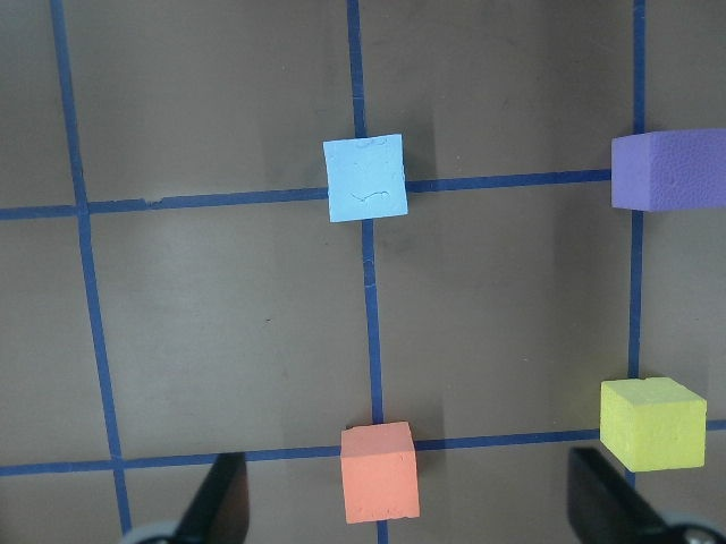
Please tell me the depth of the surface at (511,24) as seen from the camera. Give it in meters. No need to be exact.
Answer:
0.44 meters.
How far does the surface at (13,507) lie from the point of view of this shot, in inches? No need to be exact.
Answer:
20 inches.
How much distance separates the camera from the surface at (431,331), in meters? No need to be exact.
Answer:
0.48 meters.
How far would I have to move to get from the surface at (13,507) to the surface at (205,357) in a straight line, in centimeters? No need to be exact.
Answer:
24 centimeters.
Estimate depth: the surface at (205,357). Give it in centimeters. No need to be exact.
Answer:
48 centimeters.
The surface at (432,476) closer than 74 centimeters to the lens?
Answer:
Yes.
